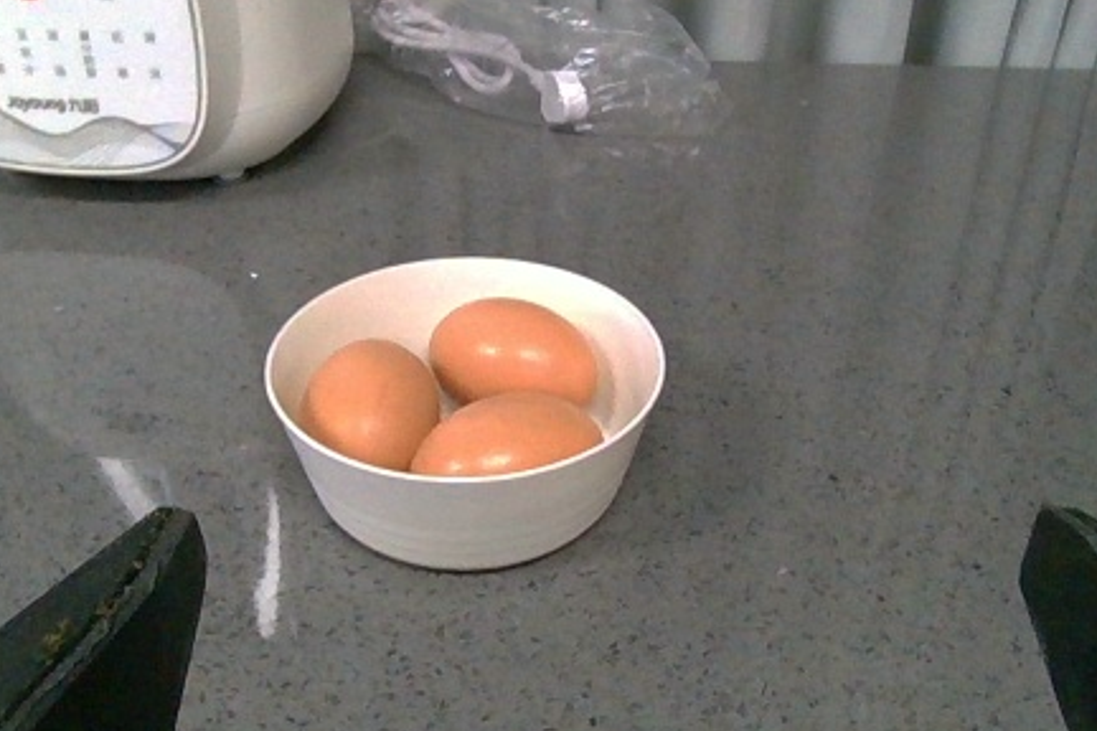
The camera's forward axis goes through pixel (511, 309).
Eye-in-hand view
What is the position of the egg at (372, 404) expressed in the camera frame? Axes: x right, y down, z forward. Answer in inches.
Answer: (-1.6, 1.1, 11.6)
